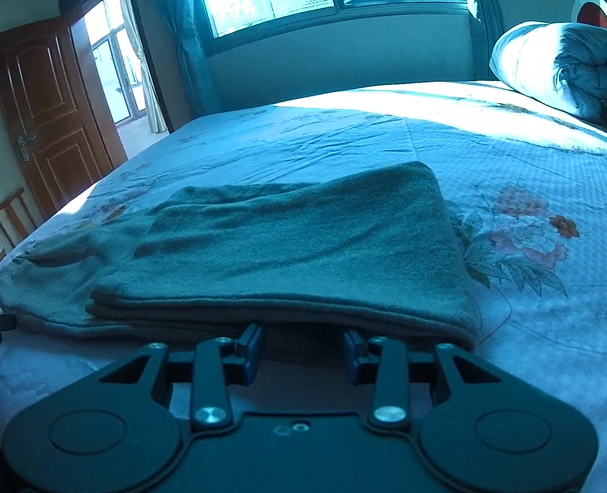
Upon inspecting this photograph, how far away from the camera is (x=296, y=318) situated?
0.484 ft

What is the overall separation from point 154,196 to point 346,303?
1.521ft

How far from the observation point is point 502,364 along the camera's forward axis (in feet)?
0.396

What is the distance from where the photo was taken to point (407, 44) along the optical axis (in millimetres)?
1314

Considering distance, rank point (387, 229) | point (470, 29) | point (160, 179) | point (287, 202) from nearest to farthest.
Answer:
1. point (387, 229)
2. point (287, 202)
3. point (160, 179)
4. point (470, 29)

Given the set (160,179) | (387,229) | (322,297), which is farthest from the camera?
(160,179)

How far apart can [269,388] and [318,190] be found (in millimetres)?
174

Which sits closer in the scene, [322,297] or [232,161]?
[322,297]

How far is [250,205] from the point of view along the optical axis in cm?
27.7

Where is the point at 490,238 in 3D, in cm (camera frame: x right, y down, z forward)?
(14.1, -0.7, 20.0)

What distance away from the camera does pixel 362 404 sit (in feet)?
0.408

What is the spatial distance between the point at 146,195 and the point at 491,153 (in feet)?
1.882

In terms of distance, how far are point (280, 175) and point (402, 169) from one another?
0.634 ft

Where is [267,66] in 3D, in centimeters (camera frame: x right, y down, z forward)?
(-20.0, -102.2, 150.7)

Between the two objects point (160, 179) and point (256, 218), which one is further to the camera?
point (160, 179)

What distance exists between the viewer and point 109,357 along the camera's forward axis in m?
0.172

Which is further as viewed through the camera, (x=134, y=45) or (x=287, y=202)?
(x=134, y=45)

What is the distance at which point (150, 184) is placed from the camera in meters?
0.577

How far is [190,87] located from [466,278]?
1.826 m

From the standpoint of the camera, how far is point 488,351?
13.1 centimetres

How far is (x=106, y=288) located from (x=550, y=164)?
48.9 cm

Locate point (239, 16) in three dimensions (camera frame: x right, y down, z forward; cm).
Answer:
(-42.1, -152.2, 155.4)

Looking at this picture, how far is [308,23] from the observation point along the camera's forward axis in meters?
1.370
